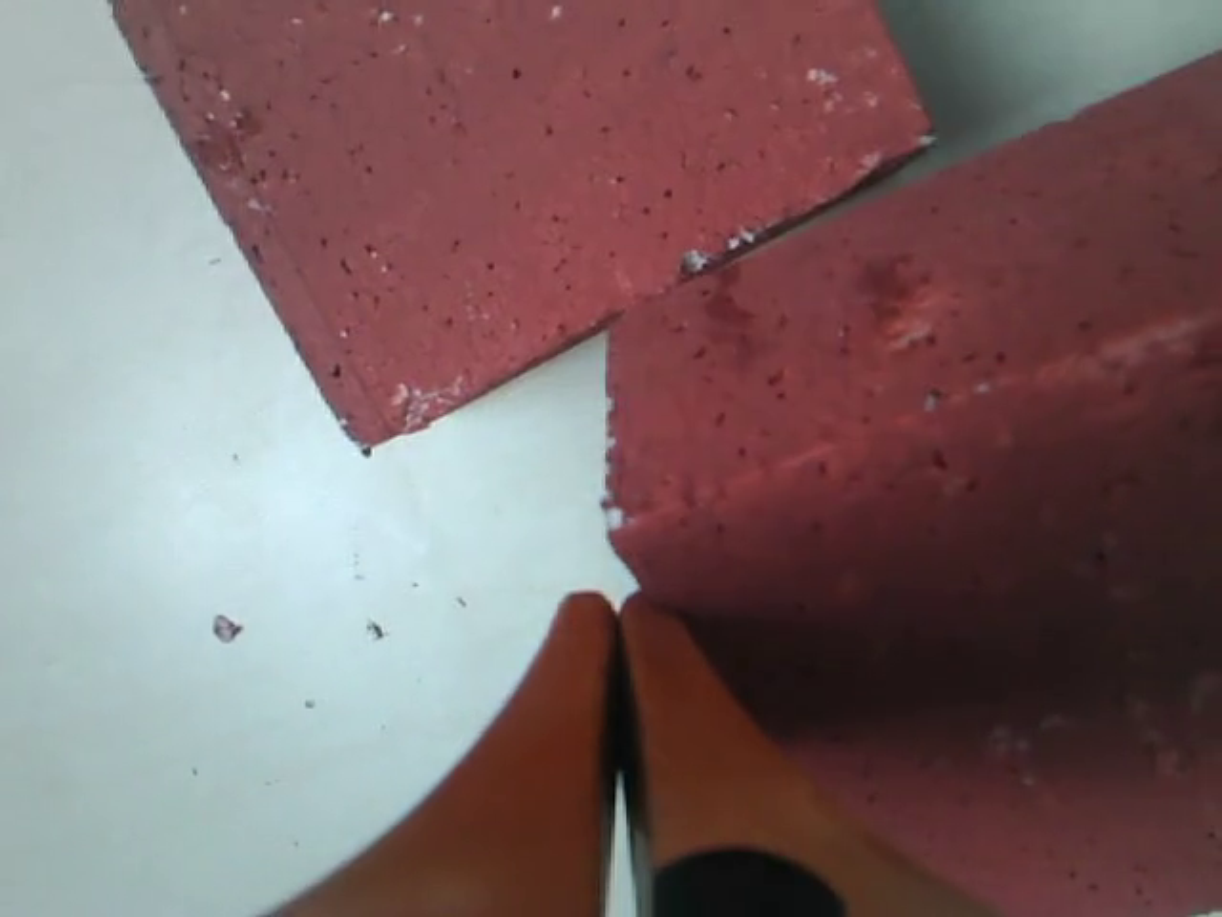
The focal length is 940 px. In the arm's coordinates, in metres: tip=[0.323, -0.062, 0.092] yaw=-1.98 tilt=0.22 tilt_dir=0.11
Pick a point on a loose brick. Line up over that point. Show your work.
Loose brick: at (917, 572)
Spot straight below the gripper: (662, 476)
Error right in the image: about 0.034 m
Error up in the image: about 0.018 m (measured parallel to the ground, though from here the point appears below the landing spot)
Image right, in the arm's axes = (cos(yaw), sin(yaw)) = (cos(-1.98), sin(-1.98)) = (-0.398, -0.917)
Image up, in the arm's axes = (-sin(yaw), cos(yaw)) = (0.917, -0.398)
Move = error right * image right + error up * image up = 0.034 * (-0.398, -0.917) + 0.018 * (0.917, -0.398) = (0.003, -0.038) m
New position = tip + move = (0.323, -0.062) + (0.003, -0.038) = (0.326, -0.100) m
Distance to move = sqrt(0.003^2 + (-0.038)^2) = 0.038 m
Already lined up (within 0.02 m)? 0.038 >= 0.02, so no
